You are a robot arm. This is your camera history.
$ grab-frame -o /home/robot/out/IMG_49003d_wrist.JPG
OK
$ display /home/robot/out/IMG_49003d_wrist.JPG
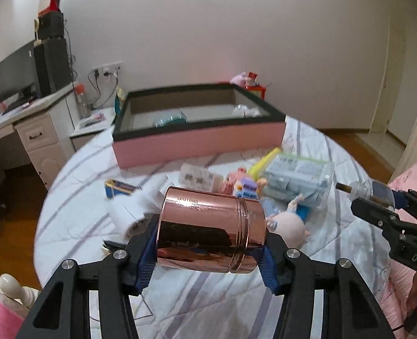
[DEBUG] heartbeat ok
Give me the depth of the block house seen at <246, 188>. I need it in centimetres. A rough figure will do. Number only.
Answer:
17
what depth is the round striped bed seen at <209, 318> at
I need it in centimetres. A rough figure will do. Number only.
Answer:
11
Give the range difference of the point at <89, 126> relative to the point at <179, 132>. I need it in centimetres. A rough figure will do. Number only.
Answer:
76
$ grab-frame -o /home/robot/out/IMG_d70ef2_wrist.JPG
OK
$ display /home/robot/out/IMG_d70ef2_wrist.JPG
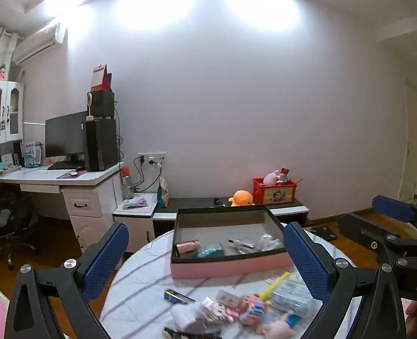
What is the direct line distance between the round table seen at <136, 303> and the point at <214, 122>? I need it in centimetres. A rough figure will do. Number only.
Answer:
138
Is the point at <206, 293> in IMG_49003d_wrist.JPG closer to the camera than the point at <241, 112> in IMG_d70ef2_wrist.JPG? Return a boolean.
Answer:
True
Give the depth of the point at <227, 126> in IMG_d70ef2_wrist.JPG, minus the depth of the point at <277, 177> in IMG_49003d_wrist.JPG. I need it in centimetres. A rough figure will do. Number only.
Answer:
129
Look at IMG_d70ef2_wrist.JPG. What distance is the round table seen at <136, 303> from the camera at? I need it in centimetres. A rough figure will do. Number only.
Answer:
26
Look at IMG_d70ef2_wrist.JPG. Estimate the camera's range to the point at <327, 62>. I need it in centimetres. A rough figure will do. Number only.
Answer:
140
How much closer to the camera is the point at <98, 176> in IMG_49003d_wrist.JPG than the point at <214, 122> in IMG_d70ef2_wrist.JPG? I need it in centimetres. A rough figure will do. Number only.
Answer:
124
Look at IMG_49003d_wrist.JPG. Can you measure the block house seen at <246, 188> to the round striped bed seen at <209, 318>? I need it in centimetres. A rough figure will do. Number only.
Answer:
12
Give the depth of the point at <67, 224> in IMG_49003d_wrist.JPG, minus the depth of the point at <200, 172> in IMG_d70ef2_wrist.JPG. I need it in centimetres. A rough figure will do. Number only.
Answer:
-139
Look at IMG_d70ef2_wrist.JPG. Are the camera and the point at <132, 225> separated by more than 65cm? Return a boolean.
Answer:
True
